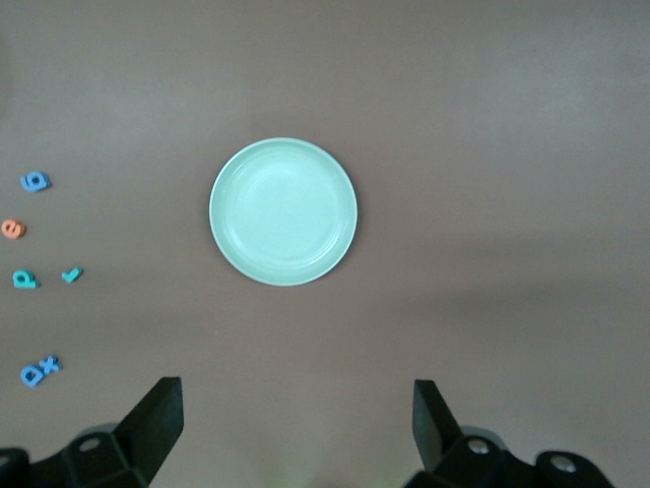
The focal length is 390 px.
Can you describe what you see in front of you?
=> A round, pale mint-green plate lies near the middle of a plain surface. Several small, colourful pieces, mostly blue and teal with one orange, are scattered along the left side. Two black gripper fingers reach in from the bottom edge.
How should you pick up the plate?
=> Grip it gently by the rim.
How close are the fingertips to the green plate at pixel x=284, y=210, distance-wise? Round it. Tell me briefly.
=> 40 centimetres.
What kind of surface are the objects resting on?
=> They are on a plain, smooth, grey-brown surface.
